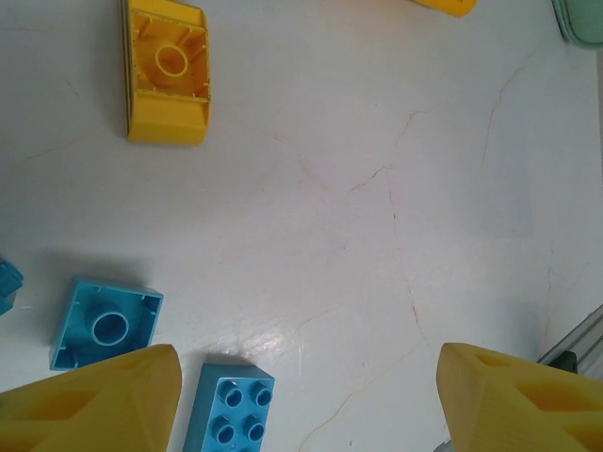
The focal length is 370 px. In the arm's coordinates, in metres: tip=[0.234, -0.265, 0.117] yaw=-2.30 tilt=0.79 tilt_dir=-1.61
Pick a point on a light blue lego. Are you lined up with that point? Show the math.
Light blue lego: at (109, 319)
Spot straight below the gripper: (177, 305)
Offset right in the image ≈ -0.032 m
Offset up in the image ≈ 0.001 m
Image right, in the arm's axes = (cos(yaw), sin(yaw)) = (cos(-2.30), sin(-2.30)) = (-0.666, -0.746)
Image up, in the arm's axes = (-sin(yaw), cos(yaw)) = (0.746, -0.666)
Move = offset right * image right + offset up * image up = -0.032 * (-0.666, -0.746) + 0.001 * (0.746, -0.666) = (0.022, 0.023) m
Target = tip + move = (0.234, -0.265) + (0.022, 0.023) = (0.256, -0.242) m
Distance to move = sqrt(0.022^2 + 0.023^2) = 0.032 m
Lined up (within 0.02 m)? 0.032 >= 0.02, so no
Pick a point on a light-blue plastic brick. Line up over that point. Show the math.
Light-blue plastic brick: at (11, 278)
Spot straight below the gripper: (177, 305)
Offset right in the image ≈ -0.061 m
Offset up in the image ≈ 0.020 m
Image right, in the arm's axes = (cos(yaw), sin(yaw)) = (cos(-2.30), sin(-2.30)) = (-0.666, -0.746)
Image up, in the arm's axes = (-sin(yaw), cos(yaw)) = (0.746, -0.666)
Move = offset right * image right + offset up * image up = -0.061 * (-0.666, -0.746) + 0.020 * (0.746, -0.666) = (0.056, 0.032) m
Target = tip + move = (0.234, -0.265) + (0.056, 0.032) = (0.290, -0.233) m
Distance to move = sqrt(0.056^2 + 0.032^2) = 0.064 m
Already lined up (within 0.02 m)? 0.064 >= 0.02, so no
